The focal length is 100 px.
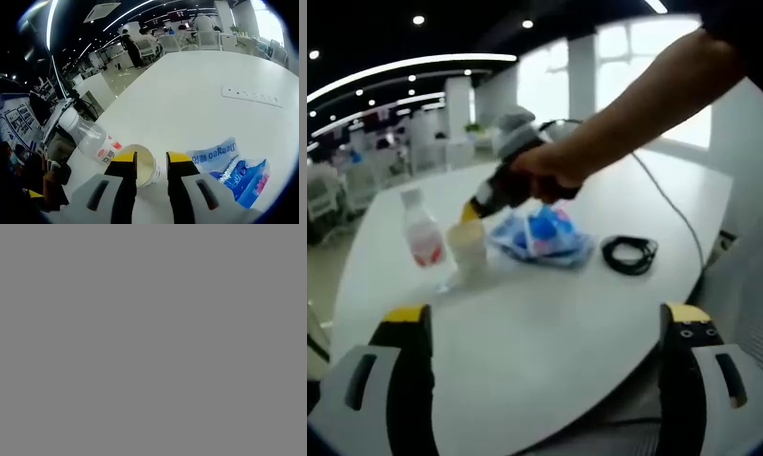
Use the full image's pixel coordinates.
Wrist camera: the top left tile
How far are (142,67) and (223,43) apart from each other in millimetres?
2737

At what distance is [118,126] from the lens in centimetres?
31.6

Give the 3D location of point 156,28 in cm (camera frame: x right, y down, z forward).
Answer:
(18.5, -276.0, 246.5)

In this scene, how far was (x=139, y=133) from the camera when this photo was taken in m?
0.27

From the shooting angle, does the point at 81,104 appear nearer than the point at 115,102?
No

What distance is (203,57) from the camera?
510 millimetres

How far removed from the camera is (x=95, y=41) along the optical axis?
11.970 feet

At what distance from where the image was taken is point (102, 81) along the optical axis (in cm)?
166.6

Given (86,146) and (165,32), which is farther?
(165,32)

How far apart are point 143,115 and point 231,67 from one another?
48.5cm

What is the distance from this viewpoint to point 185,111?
263mm

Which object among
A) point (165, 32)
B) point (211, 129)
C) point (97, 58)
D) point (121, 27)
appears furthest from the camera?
point (97, 58)

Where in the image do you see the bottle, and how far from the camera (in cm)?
(88, 138), 11.7 cm

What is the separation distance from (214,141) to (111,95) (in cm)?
196.0

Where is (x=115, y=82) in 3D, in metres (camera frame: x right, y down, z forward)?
(-1.226, -0.945, 3.160)

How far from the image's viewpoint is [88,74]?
4.17 m

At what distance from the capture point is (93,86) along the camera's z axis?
1.53 m

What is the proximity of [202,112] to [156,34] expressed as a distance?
3481 millimetres

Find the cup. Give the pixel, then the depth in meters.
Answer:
[142, 170], 0.116 meters
